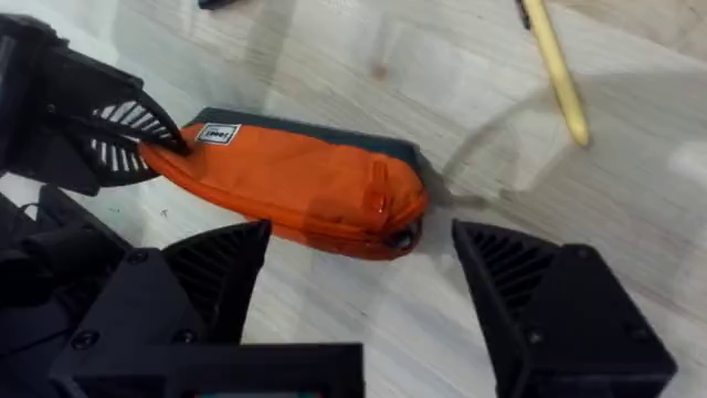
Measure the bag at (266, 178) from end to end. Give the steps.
Real span ≈ 20.3 cm
Edge pixels: (144, 158), (426, 206)
Span in the image = √((426 − 144)² + (206 − 158)²) = 286 px
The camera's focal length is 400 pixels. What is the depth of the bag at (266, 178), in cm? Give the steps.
Depth = focal length × real span / span in the image = 400 × 20.3 / 286 = 28.4 cm
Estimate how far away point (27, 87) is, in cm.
24.4
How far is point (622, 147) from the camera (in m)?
0.26
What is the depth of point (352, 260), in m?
0.35
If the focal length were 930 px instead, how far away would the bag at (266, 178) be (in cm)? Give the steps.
Depth = focal length × real span / span in the image = 930 × 20.3 / 286 = 66.0 cm
